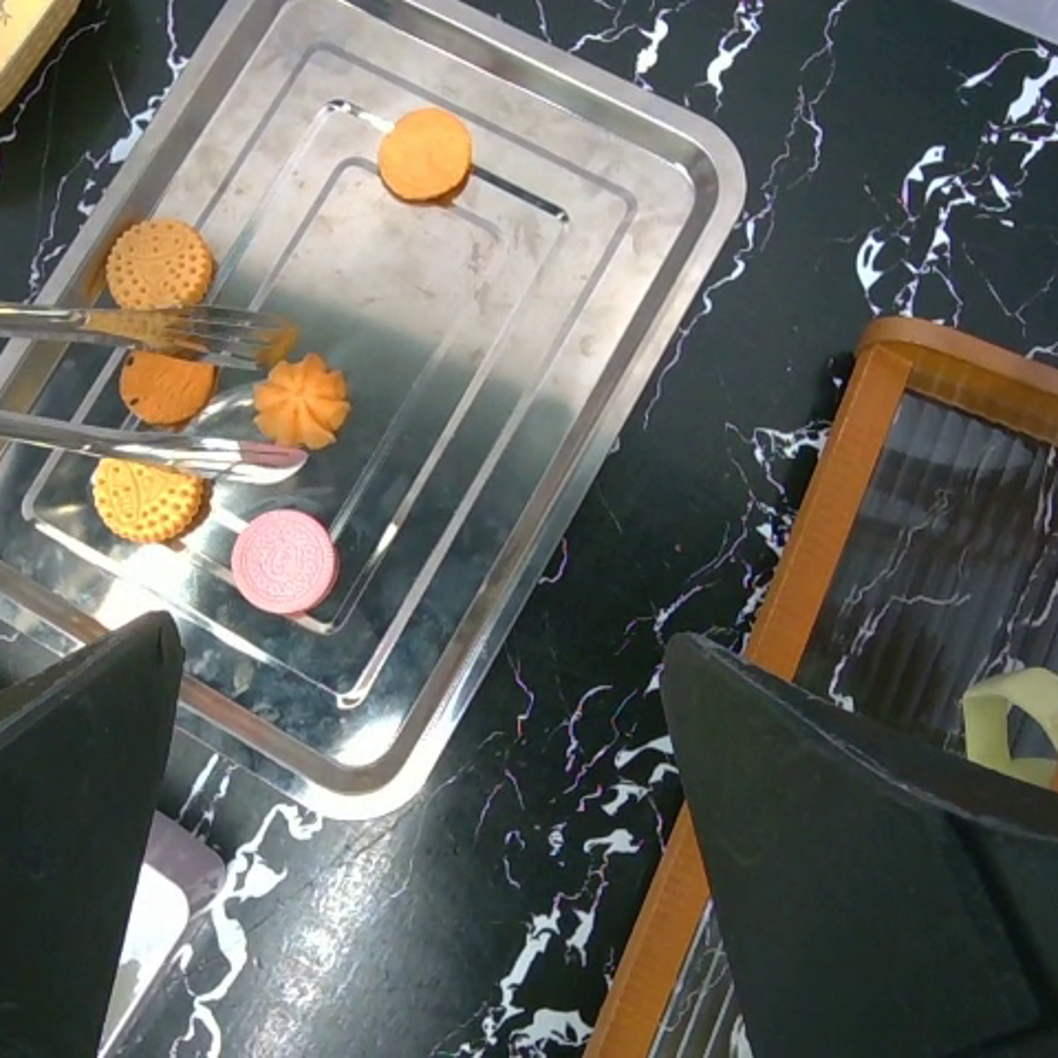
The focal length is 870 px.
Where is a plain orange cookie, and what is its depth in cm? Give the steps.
Pixel: (424, 155)
Endpoints: (425, 109), (425, 201)
Size in the image = 201 − 109 = 92 px
Actual size ≈ 4.4 cm
Depth = focal length × actual size ÷ size in the image = 870 × 4.4 ÷ 92 = 41.6 cm
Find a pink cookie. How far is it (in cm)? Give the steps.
Pixel: (283, 560)
Endpoints: (232, 563), (336, 563)
Size in the image = 336 − 232 = 104 px
Actual size ≈ 4.5 cm
Depth = focal length × actual size ÷ size in the image = 870 × 4.5 ÷ 104 = 37.6 cm
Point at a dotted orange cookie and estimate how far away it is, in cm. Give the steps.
Pixel: (150, 505)
Endpoints: (93, 494), (197, 514)
Size in the image = √((197 − 93)² + (514 − 494)²) = 106 px
Actual size ≈ 4.7 cm
Depth = focal length × actual size ÷ size in the image = 870 × 4.7 ÷ 106 = 38.6 cm
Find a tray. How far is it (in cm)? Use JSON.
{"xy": [497, 325], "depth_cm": 38.9}
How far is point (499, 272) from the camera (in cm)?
39.2
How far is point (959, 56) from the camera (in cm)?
39.7
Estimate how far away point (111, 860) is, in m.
0.119
